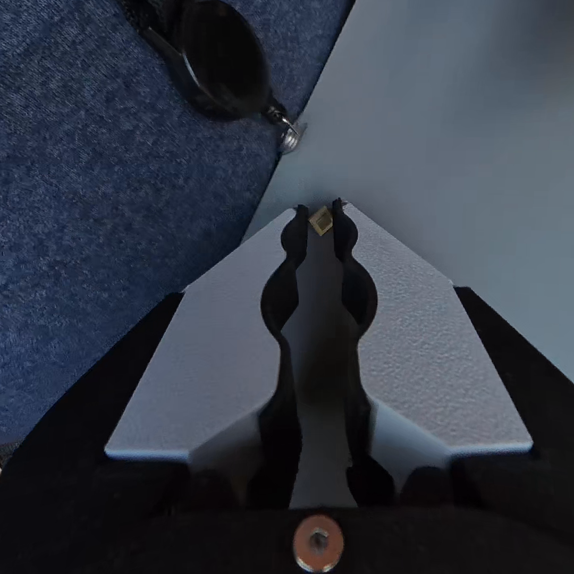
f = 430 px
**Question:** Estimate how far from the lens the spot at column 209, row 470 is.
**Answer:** It's about 6.7 centimetres away.

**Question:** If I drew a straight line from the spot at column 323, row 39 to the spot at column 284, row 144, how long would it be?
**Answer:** Roughly 4.7 centimetres.

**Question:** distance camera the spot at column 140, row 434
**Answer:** Around 7.2 centimetres.

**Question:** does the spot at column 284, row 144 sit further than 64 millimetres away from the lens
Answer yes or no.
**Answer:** Yes.

